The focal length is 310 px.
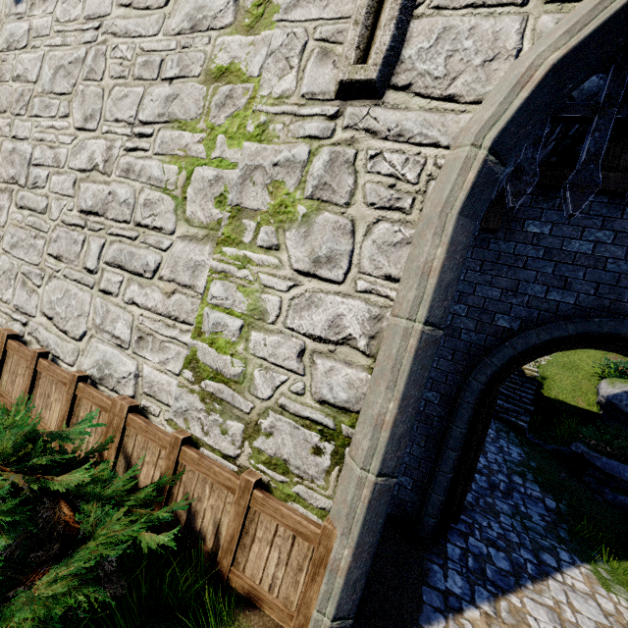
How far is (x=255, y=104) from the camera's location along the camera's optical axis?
12.2 ft

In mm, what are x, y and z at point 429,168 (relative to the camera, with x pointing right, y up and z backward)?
(1061, 1341, -2889)

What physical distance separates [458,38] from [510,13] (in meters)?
0.42

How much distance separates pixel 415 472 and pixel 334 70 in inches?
222

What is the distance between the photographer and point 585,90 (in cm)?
327

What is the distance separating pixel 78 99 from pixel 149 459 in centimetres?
576

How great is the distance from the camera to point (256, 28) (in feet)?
12.5

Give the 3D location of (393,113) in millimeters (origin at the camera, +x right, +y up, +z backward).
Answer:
(777, 1951, -3053)

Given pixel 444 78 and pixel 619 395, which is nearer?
pixel 444 78

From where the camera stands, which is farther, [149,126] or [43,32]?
[43,32]

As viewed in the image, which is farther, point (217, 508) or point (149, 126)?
point (149, 126)

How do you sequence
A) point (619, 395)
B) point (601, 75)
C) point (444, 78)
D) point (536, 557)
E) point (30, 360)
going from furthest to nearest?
1. point (619, 395)
2. point (536, 557)
3. point (30, 360)
4. point (601, 75)
5. point (444, 78)

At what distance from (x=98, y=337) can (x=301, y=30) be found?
473 cm

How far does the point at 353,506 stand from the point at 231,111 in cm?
455

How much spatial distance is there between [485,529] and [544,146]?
614 centimetres

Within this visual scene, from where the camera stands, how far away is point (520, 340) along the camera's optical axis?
4.45 meters

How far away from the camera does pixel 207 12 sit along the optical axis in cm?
416

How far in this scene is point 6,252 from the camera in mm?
5699

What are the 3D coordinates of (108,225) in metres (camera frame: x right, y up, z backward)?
(-3.04, 1.31, -4.64)

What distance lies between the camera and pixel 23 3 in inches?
239

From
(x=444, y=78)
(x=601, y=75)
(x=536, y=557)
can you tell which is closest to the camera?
(x=444, y=78)

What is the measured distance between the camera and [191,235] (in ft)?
13.1

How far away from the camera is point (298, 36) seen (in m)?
3.54
